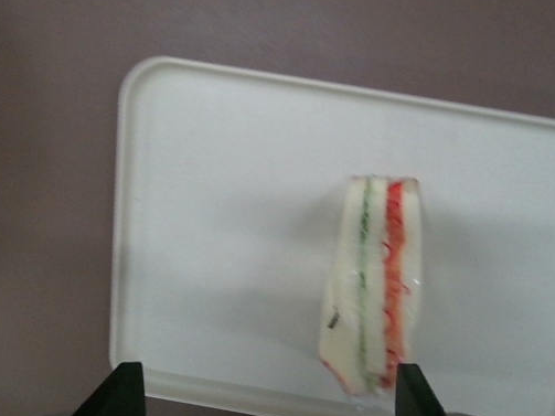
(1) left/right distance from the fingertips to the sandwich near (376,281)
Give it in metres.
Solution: Right 0.056 m
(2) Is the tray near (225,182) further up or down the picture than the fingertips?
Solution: Up
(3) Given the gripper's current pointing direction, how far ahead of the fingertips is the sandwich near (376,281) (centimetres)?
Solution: About 9.8 cm
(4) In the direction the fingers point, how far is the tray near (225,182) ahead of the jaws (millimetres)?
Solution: About 164 mm
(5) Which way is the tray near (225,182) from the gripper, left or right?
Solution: Left
